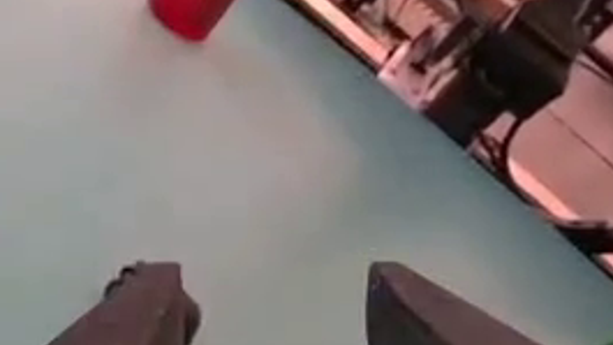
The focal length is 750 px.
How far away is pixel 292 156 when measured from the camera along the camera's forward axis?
56.5 centimetres

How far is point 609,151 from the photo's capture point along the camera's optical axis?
4657mm

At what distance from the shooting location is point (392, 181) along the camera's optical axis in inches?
25.05

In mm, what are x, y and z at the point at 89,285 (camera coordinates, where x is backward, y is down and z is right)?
(-352, 55, -105)

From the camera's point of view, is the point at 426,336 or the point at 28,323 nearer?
the point at 426,336

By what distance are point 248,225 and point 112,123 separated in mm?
106

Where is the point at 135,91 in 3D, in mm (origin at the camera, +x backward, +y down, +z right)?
(-495, -55, -116)

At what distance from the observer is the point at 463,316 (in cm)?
8.8

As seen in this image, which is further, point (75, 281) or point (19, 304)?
point (75, 281)

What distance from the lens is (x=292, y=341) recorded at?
16.49 inches

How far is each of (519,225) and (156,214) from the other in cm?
42.5

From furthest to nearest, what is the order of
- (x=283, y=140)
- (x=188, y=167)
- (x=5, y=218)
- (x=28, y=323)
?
1. (x=283, y=140)
2. (x=188, y=167)
3. (x=5, y=218)
4. (x=28, y=323)

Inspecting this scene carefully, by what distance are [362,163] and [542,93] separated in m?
0.178

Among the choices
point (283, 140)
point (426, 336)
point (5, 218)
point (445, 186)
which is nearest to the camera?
point (426, 336)

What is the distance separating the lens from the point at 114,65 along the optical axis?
0.499 metres

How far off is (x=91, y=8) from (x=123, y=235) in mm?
218

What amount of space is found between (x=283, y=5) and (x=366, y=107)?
0.143m

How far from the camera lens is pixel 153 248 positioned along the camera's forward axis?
40.0 cm

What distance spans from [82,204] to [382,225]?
0.849 ft

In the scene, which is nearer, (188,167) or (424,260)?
(188,167)

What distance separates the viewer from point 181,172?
0.464m

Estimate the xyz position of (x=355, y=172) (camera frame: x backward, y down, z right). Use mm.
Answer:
(-609, 0, 37)

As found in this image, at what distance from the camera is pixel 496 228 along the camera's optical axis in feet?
2.294
